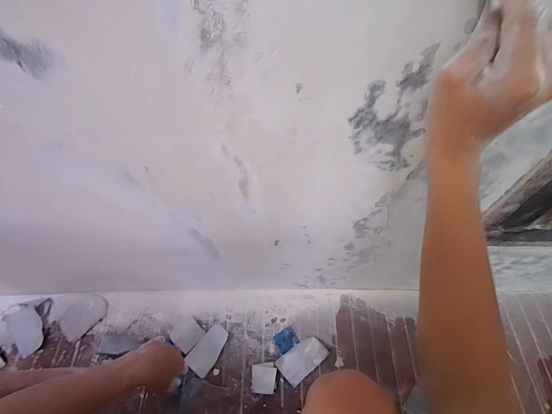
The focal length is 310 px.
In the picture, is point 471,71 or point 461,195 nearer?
point 471,71

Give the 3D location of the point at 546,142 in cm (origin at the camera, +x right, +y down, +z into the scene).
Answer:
(28.4, -6.8, 32.4)

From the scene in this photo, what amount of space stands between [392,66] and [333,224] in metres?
0.260

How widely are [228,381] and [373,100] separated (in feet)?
1.958

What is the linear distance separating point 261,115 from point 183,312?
21.59 inches

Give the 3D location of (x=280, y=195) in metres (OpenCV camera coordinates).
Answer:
(0.006, -0.016, 0.406)

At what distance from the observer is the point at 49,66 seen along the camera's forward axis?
9.88 inches

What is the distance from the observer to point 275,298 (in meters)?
0.711

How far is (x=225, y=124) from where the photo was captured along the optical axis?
309mm

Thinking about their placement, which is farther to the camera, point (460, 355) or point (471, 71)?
point (460, 355)

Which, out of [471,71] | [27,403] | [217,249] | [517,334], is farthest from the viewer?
[517,334]

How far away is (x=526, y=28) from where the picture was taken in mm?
185

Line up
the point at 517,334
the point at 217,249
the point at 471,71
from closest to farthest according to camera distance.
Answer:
1. the point at 471,71
2. the point at 217,249
3. the point at 517,334

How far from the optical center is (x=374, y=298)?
70.7cm

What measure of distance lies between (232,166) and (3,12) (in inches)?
8.64

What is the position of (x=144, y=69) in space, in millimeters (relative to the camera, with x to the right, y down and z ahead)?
(-112, -116, 260)

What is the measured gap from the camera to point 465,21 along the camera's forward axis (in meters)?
0.226

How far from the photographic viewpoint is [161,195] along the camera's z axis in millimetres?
404

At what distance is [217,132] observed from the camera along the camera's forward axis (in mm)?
318

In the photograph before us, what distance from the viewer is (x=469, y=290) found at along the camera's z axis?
26.1 centimetres

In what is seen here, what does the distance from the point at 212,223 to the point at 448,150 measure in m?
0.330

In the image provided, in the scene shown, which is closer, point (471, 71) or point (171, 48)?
point (471, 71)

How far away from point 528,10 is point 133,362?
1.776ft
